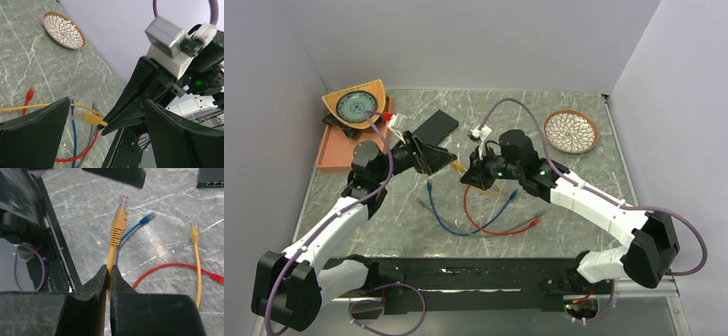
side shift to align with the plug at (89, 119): 0.8 inches left.
